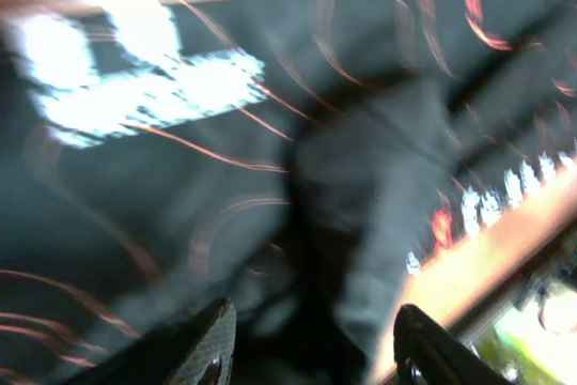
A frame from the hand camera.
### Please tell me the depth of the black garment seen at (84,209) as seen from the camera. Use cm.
Around 9.2 cm.

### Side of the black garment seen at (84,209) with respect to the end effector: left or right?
Left.

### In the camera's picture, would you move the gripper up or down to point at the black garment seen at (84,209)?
Up.

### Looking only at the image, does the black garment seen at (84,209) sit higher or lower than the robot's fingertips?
Higher.

